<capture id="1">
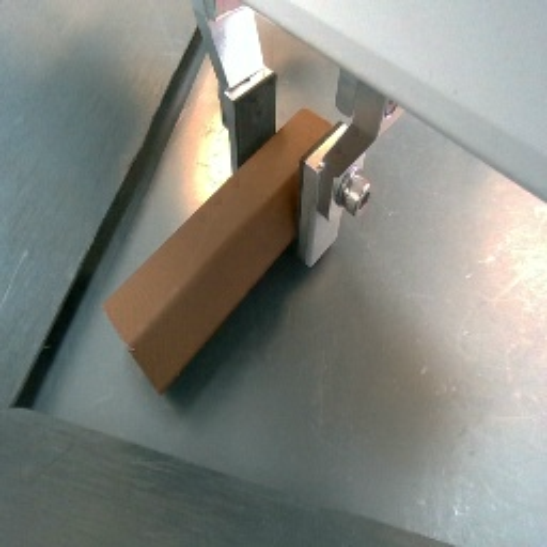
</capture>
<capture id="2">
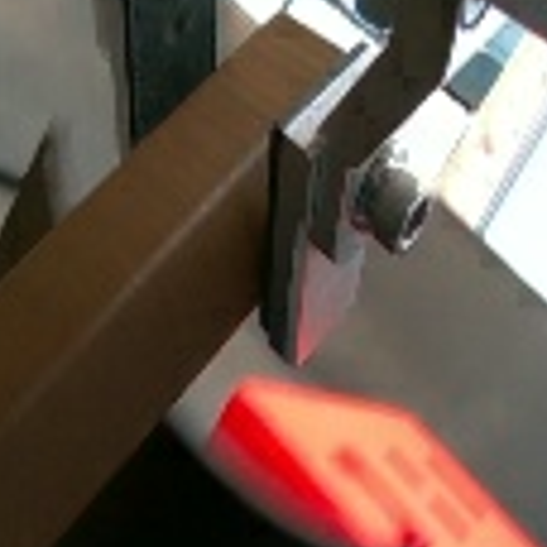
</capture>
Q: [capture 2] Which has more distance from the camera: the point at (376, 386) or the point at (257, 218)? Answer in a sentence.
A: Out of the point at (257, 218) and the point at (376, 386), the one further from the camera is the point at (376, 386).
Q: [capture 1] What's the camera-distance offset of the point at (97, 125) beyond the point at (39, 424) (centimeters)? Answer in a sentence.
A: The camera's distance to the point at (97, 125) is greater than its distance to the point at (39, 424) by 5.1 cm.
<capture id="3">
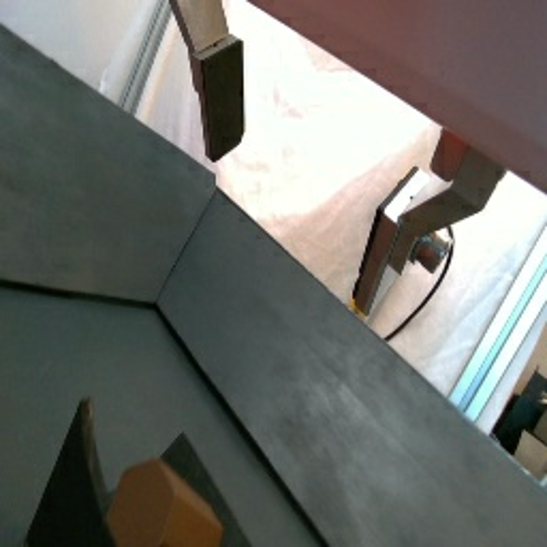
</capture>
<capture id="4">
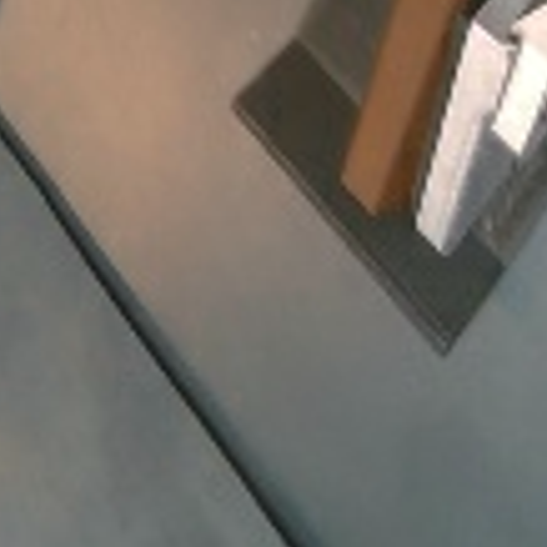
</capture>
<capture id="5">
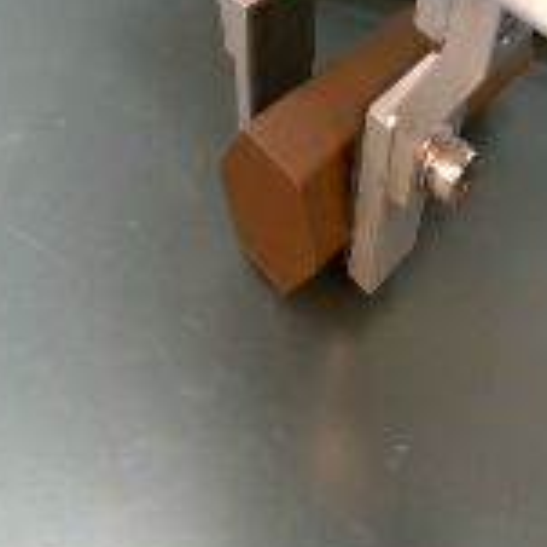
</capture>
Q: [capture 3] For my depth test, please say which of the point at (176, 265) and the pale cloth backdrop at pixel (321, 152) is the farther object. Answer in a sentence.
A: Of the point at (176, 265) and the pale cloth backdrop at pixel (321, 152), the camera is farther from the pale cloth backdrop at pixel (321, 152).
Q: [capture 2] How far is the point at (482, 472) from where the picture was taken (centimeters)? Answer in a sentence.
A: The camera sees the point at (482, 472) at a depth of 54.9 cm.
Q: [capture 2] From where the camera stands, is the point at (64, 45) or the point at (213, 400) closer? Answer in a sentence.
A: Of the point at (64, 45) and the point at (213, 400), the one in front from the camera's view is the point at (213, 400).
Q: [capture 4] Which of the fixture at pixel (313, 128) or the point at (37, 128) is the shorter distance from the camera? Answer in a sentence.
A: Of the fixture at pixel (313, 128) and the point at (37, 128), the lower depth value goes to the fixture at pixel (313, 128).
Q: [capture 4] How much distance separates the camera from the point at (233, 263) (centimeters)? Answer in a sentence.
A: The depth of the point at (233, 263) is 39.6 cm.
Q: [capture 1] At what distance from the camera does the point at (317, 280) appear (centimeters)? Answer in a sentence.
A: The point at (317, 280) is at a depth of 14.3 cm.
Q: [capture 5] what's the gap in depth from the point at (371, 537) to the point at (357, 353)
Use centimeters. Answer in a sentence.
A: Behind the point at (371, 537), at a greater camera distance, sits the point at (357, 353), by 2.2 cm.
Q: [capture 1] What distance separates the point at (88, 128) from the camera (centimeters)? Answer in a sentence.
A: The point at (88, 128) appears at a camera distance of 16.1 cm.
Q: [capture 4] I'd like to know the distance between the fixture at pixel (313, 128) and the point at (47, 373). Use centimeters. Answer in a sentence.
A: The 3D distance between the fixture at pixel (313, 128) and the point at (47, 373) comes to 17.5 cm.
